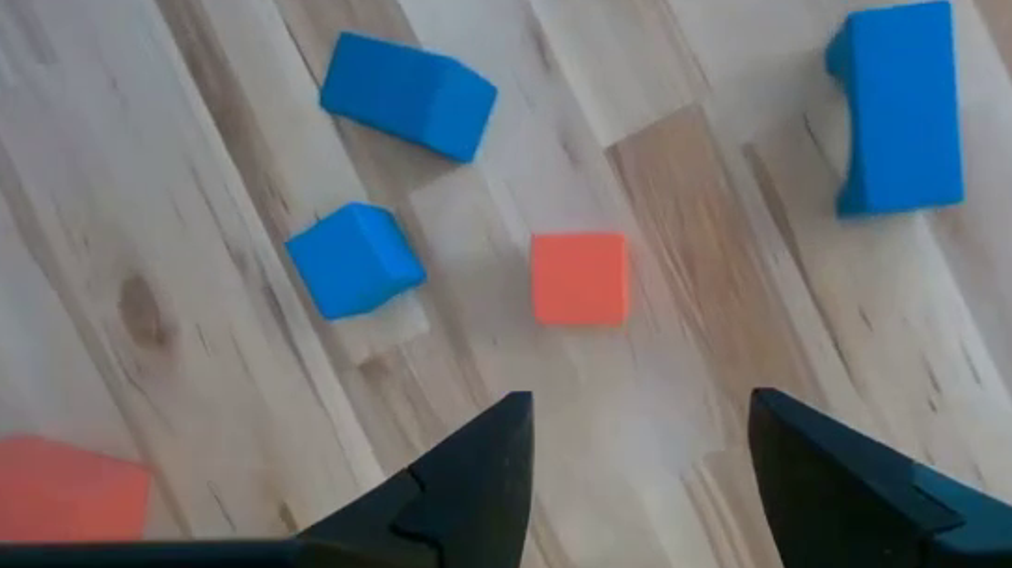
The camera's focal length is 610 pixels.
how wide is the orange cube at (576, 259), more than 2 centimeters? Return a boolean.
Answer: true
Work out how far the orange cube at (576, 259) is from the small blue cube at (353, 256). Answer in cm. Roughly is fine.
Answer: 8 centimeters
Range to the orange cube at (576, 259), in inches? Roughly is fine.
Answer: 8 inches
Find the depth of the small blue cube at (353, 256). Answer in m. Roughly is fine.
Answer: 0.20 meters
